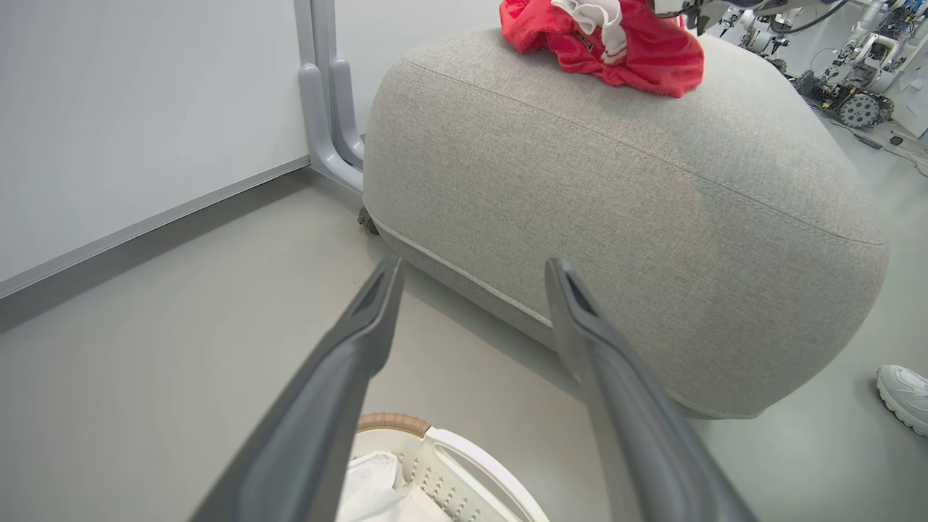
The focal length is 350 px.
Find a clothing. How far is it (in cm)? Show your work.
Pixel: (658, 67)
Opposite edges: (501, 19), (703, 56)
Size in the image = sqrt((703 - 501)^2 + (56 - 19)^2) = 205 px
Real size: about 20.8 cm
Depth = focal length * real size / size in the image = 350 * 20.8 / 205 = 35.5 cm
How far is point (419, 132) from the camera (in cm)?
38.2
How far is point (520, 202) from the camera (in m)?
0.350
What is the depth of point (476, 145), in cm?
35.4
